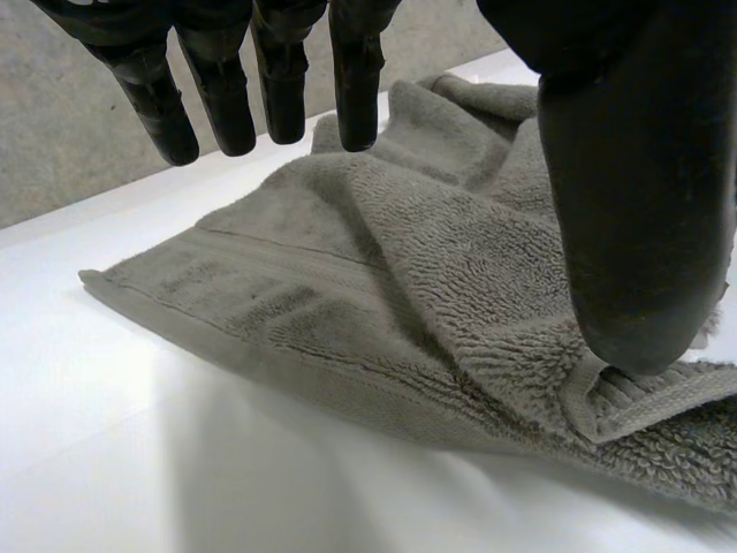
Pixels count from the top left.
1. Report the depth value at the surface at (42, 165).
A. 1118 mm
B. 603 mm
B. 603 mm
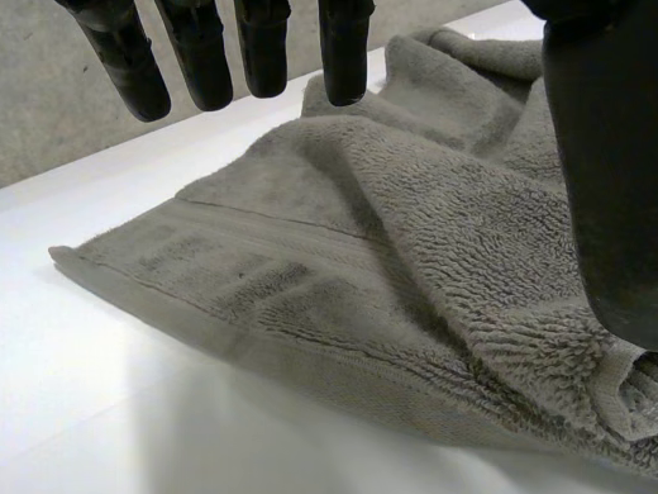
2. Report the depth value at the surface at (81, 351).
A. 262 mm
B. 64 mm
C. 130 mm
A. 262 mm
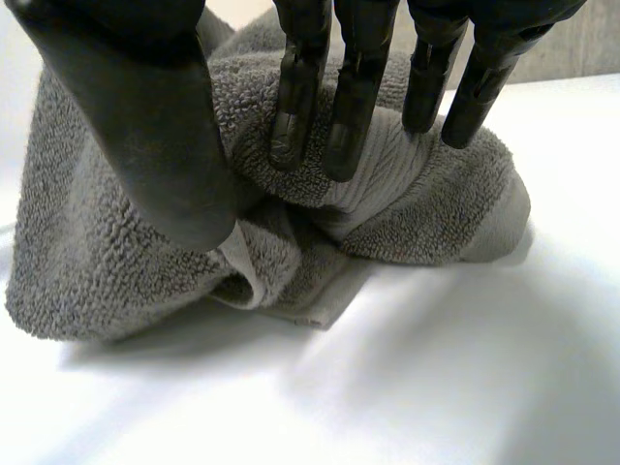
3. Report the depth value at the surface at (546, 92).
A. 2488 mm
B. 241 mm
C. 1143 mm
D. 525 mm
D. 525 mm
